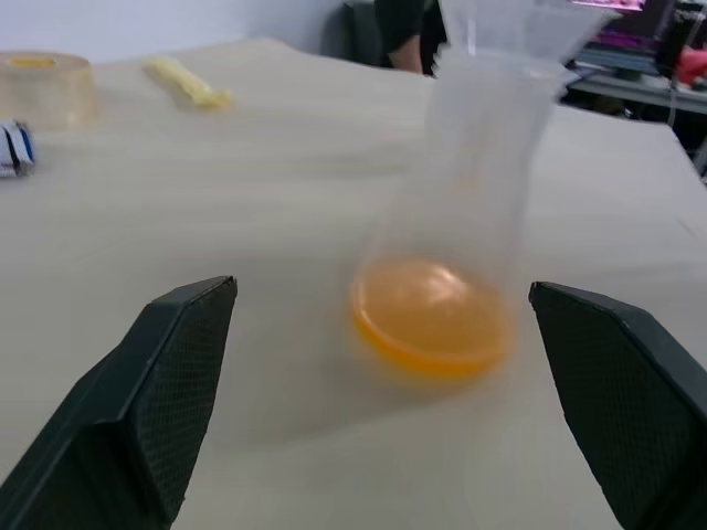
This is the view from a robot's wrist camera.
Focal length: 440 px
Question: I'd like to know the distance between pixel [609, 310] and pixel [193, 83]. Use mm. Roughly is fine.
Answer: 541 millimeters

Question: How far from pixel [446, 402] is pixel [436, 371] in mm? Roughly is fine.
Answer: 16 millimeters

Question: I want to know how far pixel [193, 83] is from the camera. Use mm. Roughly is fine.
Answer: 507 millimeters

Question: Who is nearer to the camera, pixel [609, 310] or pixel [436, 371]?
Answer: pixel [609, 310]

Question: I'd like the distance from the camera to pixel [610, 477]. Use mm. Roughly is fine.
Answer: 71 millimeters

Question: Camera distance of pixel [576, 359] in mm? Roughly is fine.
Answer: 83 millimeters

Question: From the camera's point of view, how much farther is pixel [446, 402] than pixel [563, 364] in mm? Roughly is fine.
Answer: 81 millimeters

